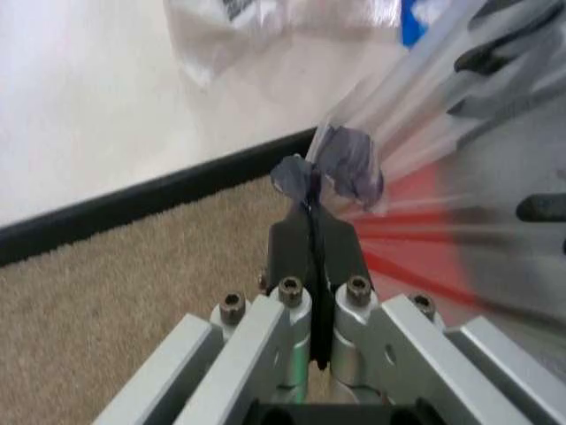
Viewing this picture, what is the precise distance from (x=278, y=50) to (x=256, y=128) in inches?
3.71

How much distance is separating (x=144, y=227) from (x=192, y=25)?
26.1cm

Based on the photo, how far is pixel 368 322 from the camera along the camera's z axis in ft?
0.276

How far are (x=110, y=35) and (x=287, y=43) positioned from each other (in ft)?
0.617

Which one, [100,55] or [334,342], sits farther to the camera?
[100,55]

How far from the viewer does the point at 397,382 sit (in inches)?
2.94

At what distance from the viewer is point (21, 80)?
0.261m

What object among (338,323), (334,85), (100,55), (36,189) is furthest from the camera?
(334,85)

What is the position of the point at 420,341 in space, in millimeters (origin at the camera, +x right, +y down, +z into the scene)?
(33, 22, 67)

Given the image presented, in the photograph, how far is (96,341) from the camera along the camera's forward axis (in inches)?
13.73

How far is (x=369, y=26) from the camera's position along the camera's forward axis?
34.5cm

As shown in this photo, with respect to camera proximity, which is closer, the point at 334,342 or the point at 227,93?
the point at 334,342

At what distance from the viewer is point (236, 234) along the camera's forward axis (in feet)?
1.414

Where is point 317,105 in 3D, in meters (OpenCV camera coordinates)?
(0.055, -0.124, 0.437)

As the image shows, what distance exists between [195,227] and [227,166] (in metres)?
0.084

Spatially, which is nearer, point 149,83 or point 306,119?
point 149,83

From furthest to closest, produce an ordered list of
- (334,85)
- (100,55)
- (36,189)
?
(334,85)
(36,189)
(100,55)

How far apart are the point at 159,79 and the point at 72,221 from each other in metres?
0.199

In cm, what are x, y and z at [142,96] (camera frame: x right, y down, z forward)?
(-15.2, -9.8, 31.6)

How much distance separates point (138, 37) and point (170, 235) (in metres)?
0.209

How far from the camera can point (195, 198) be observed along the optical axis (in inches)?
17.43

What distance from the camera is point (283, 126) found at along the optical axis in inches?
17.14

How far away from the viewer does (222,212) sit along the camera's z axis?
0.444 meters
